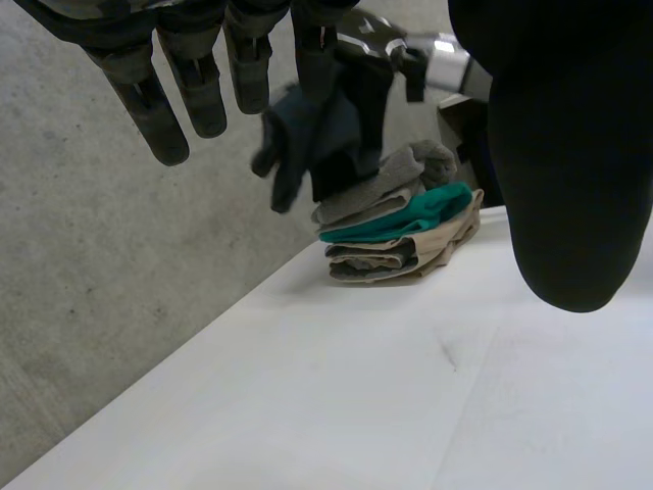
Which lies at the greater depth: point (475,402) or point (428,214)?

point (428,214)

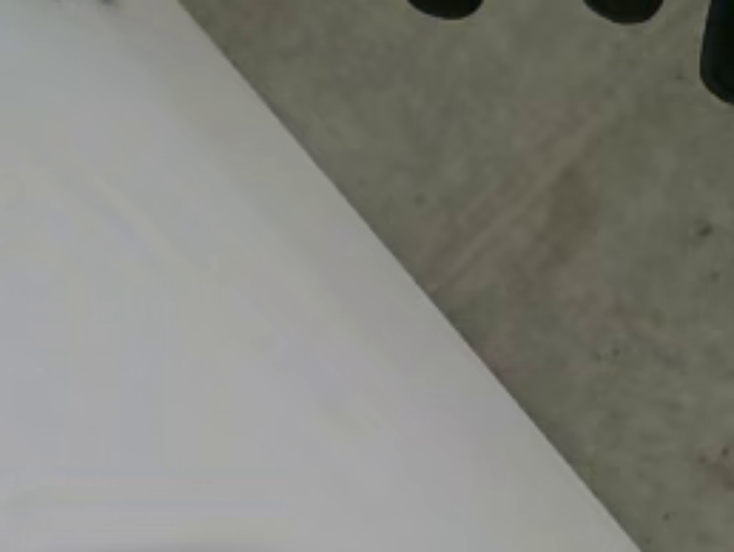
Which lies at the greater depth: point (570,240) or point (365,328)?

point (570,240)

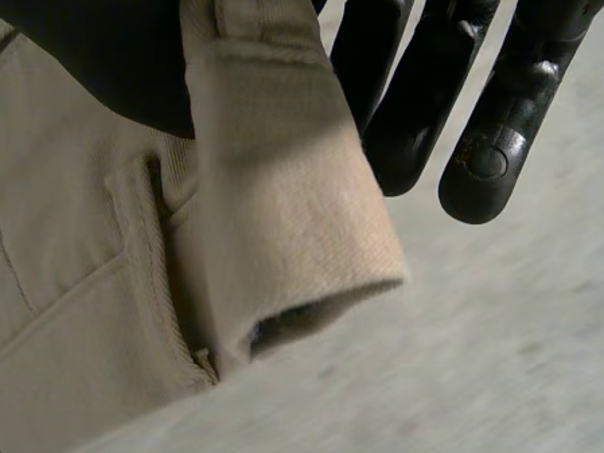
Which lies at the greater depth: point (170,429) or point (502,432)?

point (502,432)

